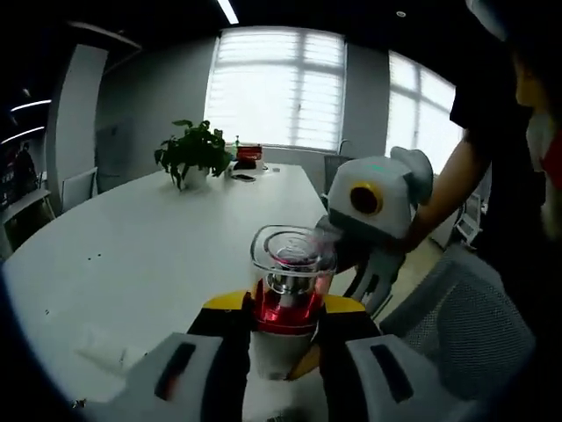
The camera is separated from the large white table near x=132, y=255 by 30.7 cm.
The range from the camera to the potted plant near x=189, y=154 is 69.8 cm.
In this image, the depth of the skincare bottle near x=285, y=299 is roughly 8.8 cm.
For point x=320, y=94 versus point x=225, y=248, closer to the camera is point x=225, y=248.
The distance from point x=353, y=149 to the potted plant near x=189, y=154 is 203.7 cm.
